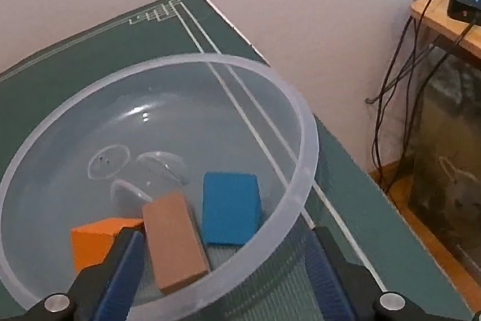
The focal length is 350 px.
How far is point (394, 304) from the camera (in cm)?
7.1
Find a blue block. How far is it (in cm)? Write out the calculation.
Pixel: (232, 213)
Endpoints: (230, 244), (233, 172)
Apparent size = sqrt((233 - 230)^2 + (244 - 172)^2) = 72 px
Actual size ≈ 3.8 cm
Distance = focal length * actual size / apparent size = 350 * 3.8 / 72 = 18.5 cm
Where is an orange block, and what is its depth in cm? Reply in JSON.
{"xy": [90, 241], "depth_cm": 17.1}
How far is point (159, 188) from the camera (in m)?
0.23
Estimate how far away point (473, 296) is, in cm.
63.8
